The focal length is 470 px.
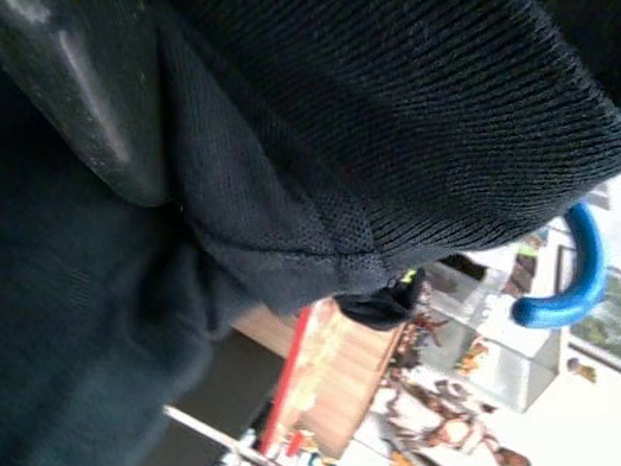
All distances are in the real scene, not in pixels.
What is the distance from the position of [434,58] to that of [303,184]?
34 mm

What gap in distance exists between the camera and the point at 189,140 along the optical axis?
84 mm

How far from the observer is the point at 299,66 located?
79 millimetres

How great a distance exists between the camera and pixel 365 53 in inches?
2.85

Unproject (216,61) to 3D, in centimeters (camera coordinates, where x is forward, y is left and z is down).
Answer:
(8.0, 1.6, -3.0)

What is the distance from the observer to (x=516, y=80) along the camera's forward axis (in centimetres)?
6.6

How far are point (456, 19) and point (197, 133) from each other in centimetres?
4.6

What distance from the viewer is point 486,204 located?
81mm

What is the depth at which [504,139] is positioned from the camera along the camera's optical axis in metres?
0.072

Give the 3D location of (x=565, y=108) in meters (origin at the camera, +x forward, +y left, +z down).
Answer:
(0.067, -0.036, -0.018)

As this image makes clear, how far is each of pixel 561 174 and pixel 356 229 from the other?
37 mm

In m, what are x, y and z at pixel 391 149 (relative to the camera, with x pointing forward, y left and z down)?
(0.084, -0.014, -0.015)

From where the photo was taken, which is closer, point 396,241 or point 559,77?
point 559,77

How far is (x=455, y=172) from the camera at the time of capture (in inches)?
3.18

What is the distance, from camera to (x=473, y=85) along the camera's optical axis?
2.70 inches

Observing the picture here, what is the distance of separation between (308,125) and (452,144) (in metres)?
0.026

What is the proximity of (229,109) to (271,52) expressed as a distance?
0.042ft

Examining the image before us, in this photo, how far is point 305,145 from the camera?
89 mm

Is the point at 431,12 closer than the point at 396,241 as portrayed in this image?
Yes
